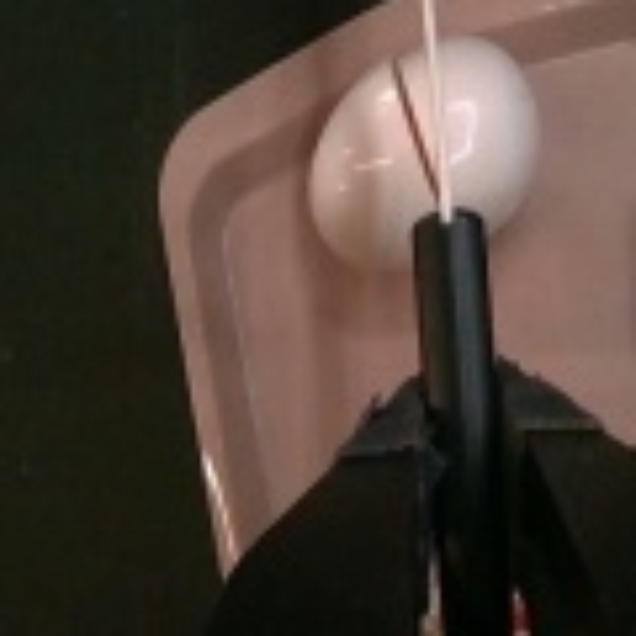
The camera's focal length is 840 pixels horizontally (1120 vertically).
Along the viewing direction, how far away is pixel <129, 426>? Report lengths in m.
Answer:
0.238
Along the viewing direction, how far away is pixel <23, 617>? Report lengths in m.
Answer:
0.239
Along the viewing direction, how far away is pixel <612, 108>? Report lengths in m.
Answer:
0.213
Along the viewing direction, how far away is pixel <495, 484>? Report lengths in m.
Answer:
0.117
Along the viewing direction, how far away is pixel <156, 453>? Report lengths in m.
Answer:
0.235
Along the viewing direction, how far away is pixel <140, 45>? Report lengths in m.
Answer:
0.252
